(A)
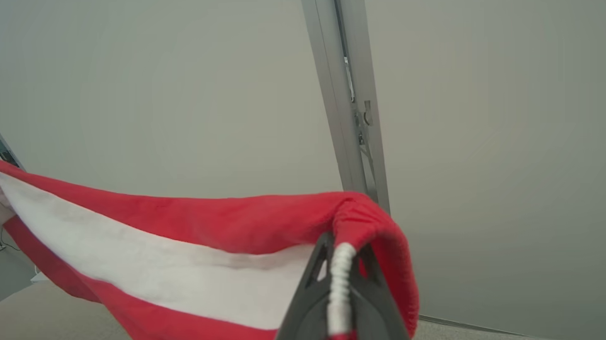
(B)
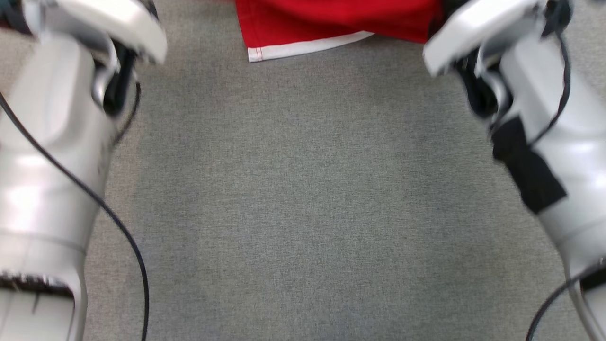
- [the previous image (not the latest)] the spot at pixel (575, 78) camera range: 0.311 meters
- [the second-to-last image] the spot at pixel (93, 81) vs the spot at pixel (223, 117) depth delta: 0.142 meters
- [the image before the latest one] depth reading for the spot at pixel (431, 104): 0.406 meters
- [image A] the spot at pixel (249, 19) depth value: 0.481 meters
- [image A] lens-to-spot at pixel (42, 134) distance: 0.866 meters
